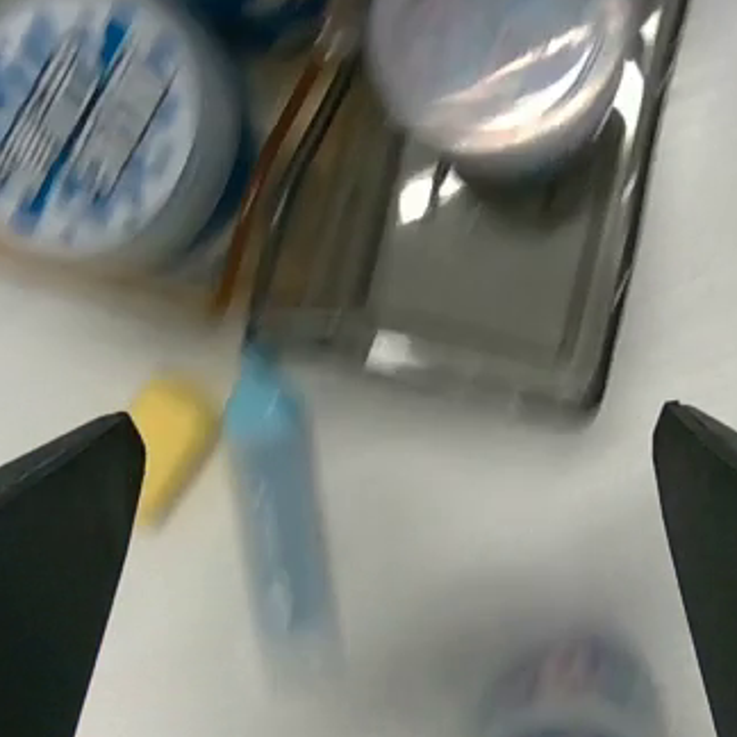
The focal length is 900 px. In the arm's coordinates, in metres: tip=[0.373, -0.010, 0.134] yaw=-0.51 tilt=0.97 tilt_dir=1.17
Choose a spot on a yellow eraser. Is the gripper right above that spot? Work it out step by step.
Yellow eraser: at (178, 419)
Going straight down, the gripper lands at: (471, 413)
Error right in the image ≈ -0.081 m
Error up in the image ≈ -0.002 m
Image right, in the arm's axes = (cos(yaw), sin(yaw)) = (cos(-0.51), sin(-0.51)) = (0.873, -0.488)
Image up, in the arm's axes = (-sin(yaw), cos(yaw)) = (0.488, 0.873)
Move = error right · image right + error up · image up = -0.081 · (0.873, -0.488) + (-0.002) · (0.488, 0.873) = (-0.072, 0.038) m
Goal = tip + move = (0.373, -0.010) + (-0.072, 0.038) = (0.301, 0.028) m
Distance to move = √((-0.072)² + 0.038²) = 0.081 m
Lined up (within 0.02 m)? 0.081 ≥ 0.02, so no
